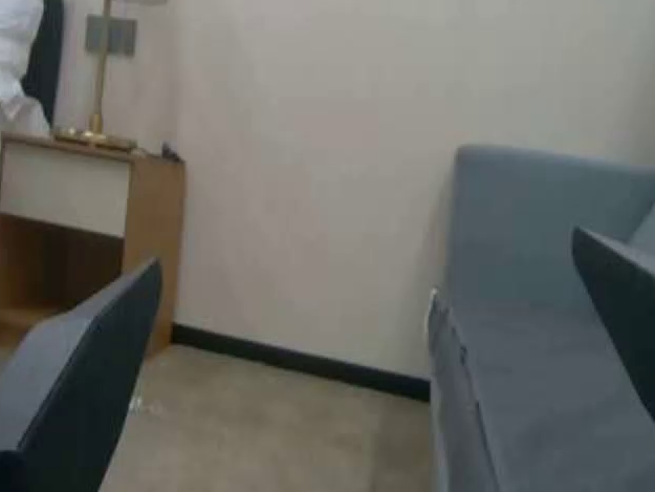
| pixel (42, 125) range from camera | 1.63 meters |
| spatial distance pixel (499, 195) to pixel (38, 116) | 1.41 meters |
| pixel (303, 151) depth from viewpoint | 1.57 meters |
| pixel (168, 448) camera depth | 1.08 meters |
